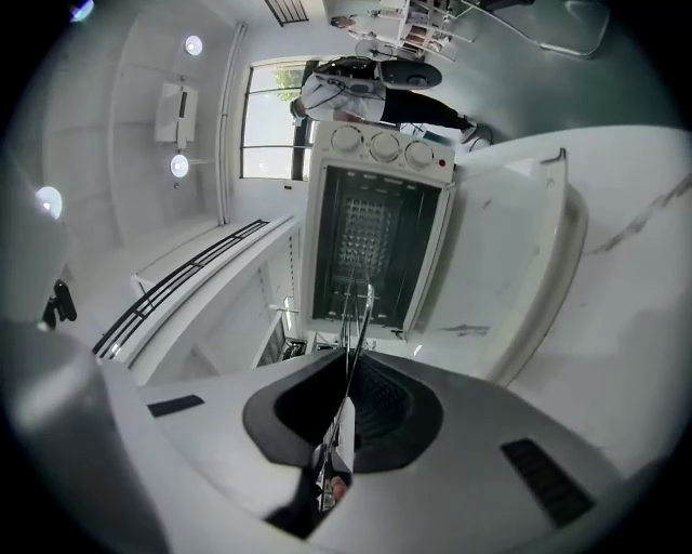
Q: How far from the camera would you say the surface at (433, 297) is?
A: 32.3 cm, roughly.
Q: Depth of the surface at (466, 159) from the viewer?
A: The surface at (466, 159) sits about 23.1 cm away.
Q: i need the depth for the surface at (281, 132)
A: Depth: 341.8 cm.
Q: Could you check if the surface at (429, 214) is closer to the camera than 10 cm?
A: no
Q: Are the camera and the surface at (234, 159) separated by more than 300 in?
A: no
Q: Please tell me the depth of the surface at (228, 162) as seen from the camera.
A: About 360.9 cm from the camera.
